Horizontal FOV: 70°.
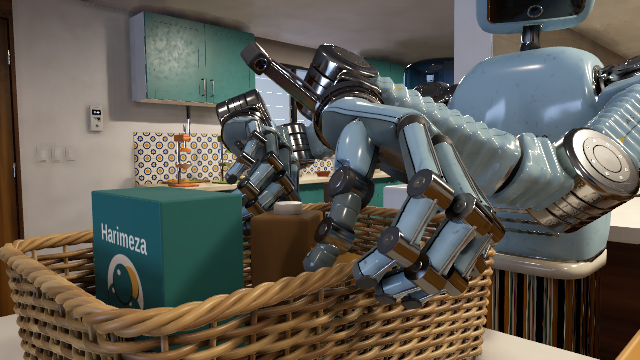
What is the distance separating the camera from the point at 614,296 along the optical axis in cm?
115.4

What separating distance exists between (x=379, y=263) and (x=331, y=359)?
7.6 cm

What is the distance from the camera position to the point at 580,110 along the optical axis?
718mm

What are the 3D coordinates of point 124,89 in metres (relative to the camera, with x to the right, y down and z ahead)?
(-1.522, -0.705, 3.574)

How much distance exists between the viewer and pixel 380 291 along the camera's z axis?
24.4 centimetres

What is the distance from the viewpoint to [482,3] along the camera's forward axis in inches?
31.01

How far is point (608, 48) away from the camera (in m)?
2.17

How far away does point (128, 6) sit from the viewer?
348.2 cm

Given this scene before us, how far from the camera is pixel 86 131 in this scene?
339.2 cm

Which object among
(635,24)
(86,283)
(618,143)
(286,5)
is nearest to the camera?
(86,283)

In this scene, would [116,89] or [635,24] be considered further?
[116,89]

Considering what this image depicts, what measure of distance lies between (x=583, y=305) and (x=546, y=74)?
39.7 cm

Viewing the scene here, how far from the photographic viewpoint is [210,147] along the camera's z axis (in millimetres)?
4120

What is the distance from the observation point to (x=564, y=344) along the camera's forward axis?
0.77 metres

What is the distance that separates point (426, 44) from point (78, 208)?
364.8cm

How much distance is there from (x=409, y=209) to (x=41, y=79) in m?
3.61

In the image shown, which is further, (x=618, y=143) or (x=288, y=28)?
(x=288, y=28)

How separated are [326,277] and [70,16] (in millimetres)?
3733

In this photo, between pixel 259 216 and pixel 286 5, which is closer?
pixel 259 216

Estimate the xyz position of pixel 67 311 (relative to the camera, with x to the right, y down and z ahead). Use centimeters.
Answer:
(-12.9, 6.7, 23.5)

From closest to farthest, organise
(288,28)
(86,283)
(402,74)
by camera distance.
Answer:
1. (86,283)
2. (288,28)
3. (402,74)

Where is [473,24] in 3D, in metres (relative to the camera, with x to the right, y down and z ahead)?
(0.460, -0.466, 1.377)

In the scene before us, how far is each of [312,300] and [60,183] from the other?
355.2 cm
